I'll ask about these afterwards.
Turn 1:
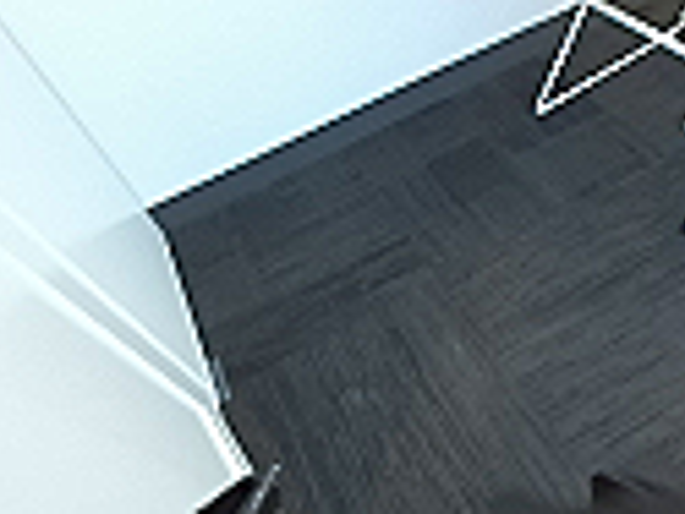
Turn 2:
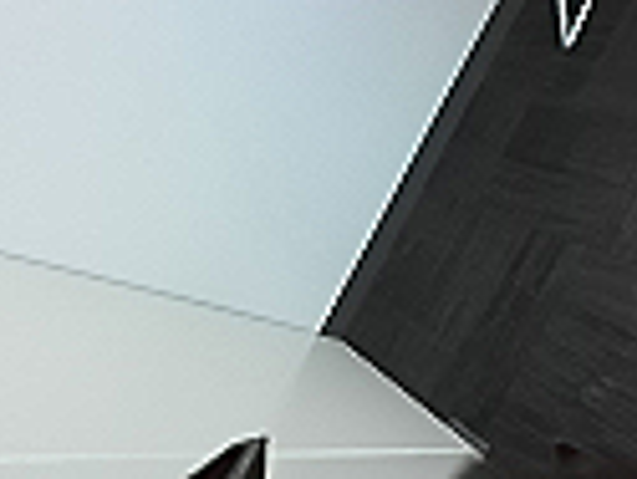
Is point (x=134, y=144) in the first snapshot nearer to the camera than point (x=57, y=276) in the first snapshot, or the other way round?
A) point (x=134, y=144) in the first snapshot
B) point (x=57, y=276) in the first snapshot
B)
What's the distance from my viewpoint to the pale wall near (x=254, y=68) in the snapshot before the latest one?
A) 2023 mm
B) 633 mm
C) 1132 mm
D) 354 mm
C)
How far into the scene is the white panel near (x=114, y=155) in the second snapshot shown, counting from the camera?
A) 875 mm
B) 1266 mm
A)
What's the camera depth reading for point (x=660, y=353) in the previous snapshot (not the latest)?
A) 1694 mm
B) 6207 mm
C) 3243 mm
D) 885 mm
D)
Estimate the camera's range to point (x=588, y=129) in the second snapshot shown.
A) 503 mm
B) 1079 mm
B)
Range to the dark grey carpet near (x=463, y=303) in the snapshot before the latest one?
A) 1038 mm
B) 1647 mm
A)
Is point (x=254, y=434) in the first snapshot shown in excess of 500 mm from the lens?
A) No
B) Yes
B)
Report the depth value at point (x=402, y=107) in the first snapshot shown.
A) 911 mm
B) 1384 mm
B)
